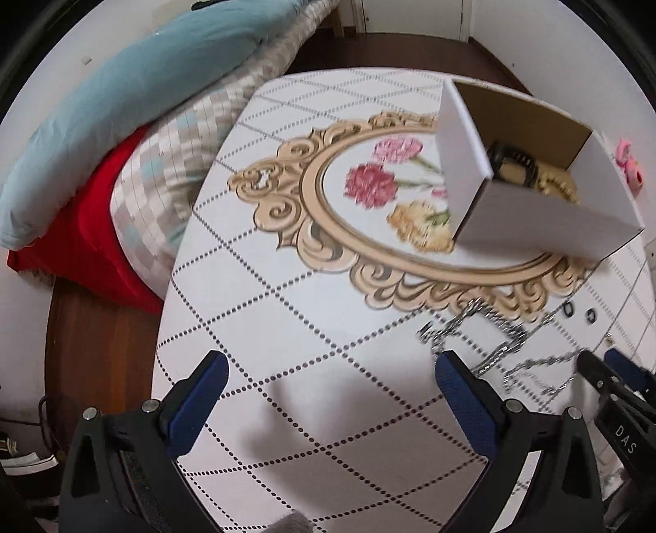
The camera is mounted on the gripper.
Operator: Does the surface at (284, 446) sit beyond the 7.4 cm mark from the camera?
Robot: yes
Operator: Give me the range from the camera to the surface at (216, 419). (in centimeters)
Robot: 14.8 cm
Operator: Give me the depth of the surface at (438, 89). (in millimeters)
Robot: 230 mm
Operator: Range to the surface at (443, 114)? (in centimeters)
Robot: 15.8 cm
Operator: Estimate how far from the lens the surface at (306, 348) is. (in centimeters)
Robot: 15.7 cm
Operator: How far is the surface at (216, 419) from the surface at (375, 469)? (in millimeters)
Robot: 115 mm
